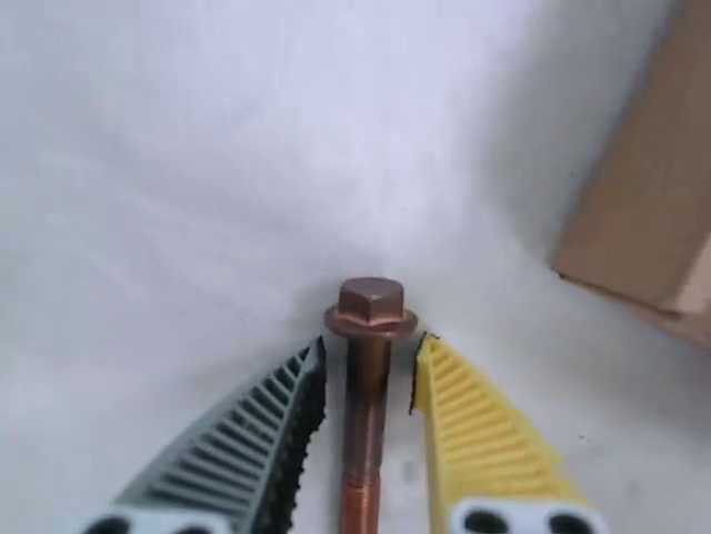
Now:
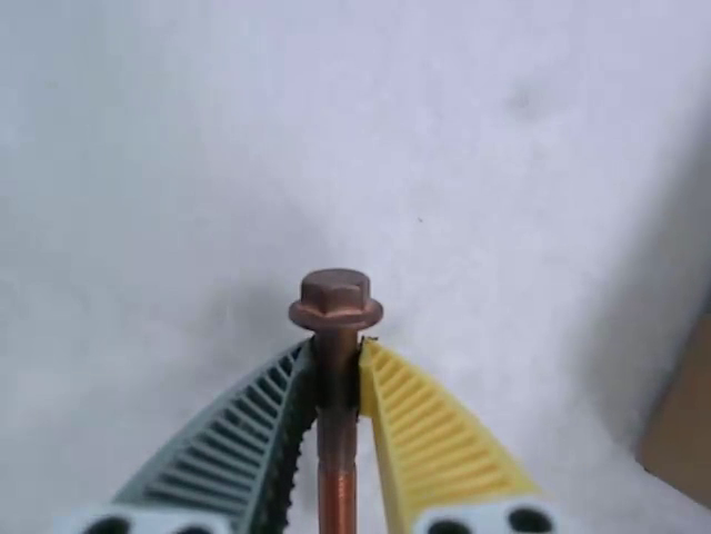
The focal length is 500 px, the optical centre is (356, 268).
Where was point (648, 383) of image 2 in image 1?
[576, 181]
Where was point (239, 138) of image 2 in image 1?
out of view
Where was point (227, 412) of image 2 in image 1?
on the gripper
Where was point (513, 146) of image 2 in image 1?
out of view
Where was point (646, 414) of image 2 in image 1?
[572, 218]
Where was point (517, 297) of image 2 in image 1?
[408, 83]
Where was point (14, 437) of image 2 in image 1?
out of view
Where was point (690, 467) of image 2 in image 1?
[609, 263]
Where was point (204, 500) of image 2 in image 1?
on the gripper
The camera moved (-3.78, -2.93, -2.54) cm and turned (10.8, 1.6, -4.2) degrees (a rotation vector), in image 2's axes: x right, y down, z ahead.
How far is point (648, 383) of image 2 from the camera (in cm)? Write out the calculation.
In image 1: (576, 181)
Lens distortion: small
With the camera's turn undone = (576, 181) rotated by (-10.8, -1.6, 4.2) degrees = (559, 292)
Parallax in y = 292 - 383 = -91 px
Pixels from centre = 292 - 268 = 24 px
Depth = (focal length · move down - pixels from centre · move ahead) / parallax = (500 · (-2.93) - 24 · (-2.54)) / (-91) = (-1465 - (-60.96)) / (-91) = -1404.04 / (-91) = 15.4 cm
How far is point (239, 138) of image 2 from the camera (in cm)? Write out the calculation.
In image 1: out of view, so can't triangulate
Depth ≈ 14.9 cm
